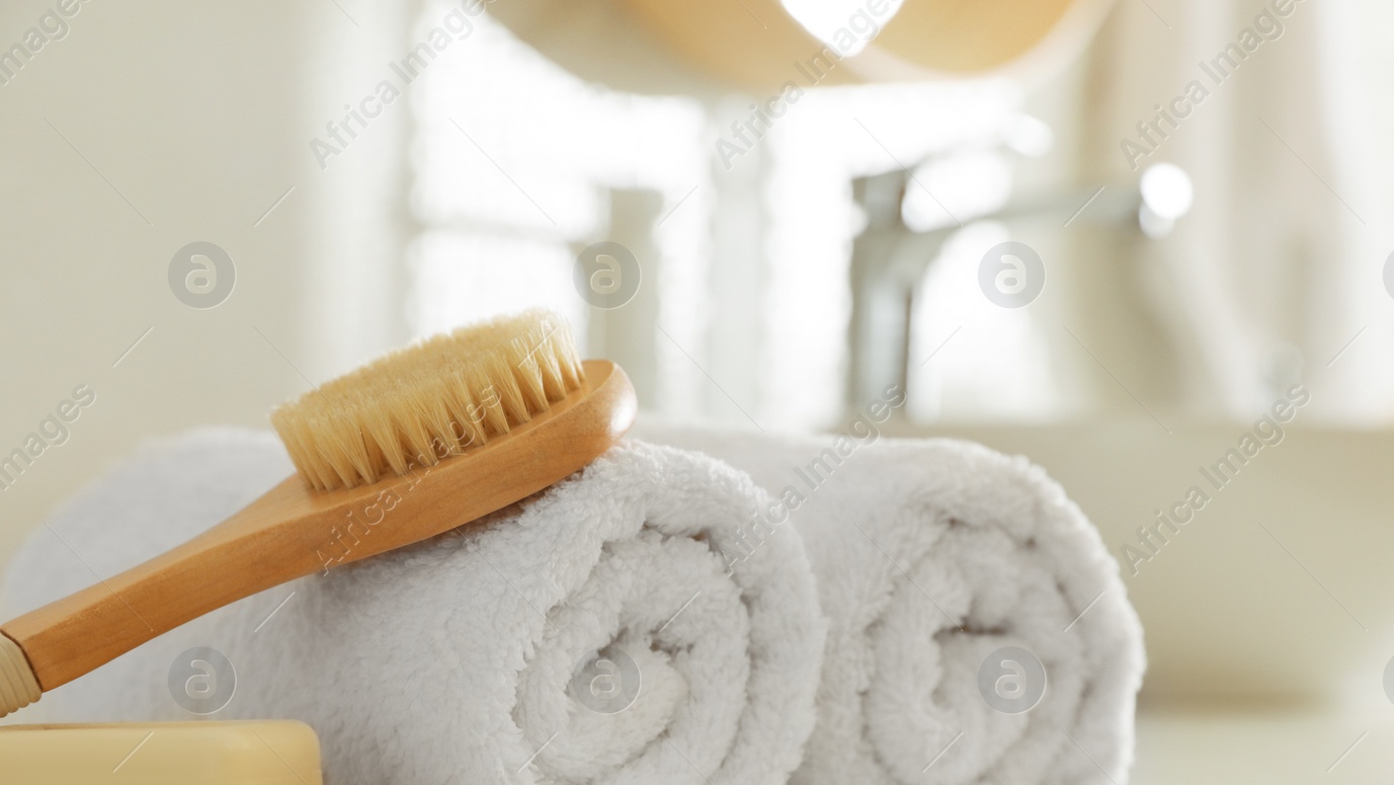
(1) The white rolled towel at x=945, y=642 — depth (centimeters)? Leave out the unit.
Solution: 49.2
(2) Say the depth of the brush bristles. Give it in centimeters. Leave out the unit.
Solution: 43.7
